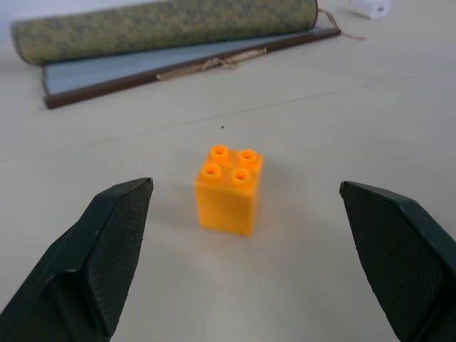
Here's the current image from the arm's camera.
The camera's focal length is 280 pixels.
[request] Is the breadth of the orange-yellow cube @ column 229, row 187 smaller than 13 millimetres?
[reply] no
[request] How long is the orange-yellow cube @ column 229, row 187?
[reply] approx. 4.4 centimetres
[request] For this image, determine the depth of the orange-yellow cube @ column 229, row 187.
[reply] approx. 13.8 centimetres
